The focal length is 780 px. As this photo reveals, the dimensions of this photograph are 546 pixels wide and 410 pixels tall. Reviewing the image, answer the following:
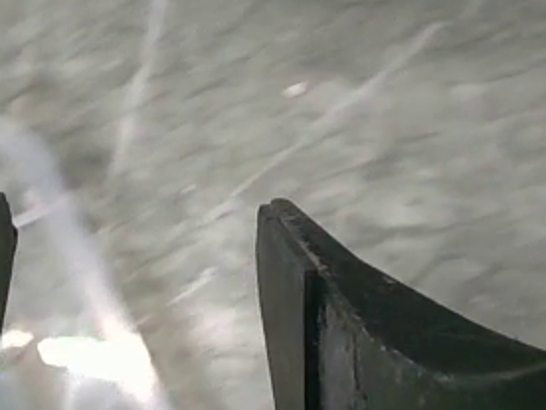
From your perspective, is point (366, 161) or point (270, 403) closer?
point (366, 161)

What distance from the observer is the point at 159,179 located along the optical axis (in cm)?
25.7

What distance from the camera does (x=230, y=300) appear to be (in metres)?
0.266

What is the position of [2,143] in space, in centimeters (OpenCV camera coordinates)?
(-9.4, -2.1, 26.0)

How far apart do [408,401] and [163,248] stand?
0.205 meters

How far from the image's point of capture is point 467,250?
253 mm

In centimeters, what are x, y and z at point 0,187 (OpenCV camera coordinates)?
(-9.6, -0.6, 26.5)

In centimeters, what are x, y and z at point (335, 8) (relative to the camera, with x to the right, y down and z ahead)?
(1.9, -6.0, 23.7)

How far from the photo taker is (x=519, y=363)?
0.074m

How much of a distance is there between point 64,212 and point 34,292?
0.032 meters

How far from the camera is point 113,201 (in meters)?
0.261

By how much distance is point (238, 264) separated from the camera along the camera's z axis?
0.262m

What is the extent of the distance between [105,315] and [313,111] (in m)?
0.102

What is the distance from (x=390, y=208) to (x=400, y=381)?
0.612 ft

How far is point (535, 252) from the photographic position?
251mm

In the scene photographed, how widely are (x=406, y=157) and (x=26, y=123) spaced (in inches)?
4.95

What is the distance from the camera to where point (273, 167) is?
252 millimetres

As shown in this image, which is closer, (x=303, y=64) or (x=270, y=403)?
(x=303, y=64)

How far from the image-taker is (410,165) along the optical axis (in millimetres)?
248

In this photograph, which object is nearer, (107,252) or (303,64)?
(303,64)
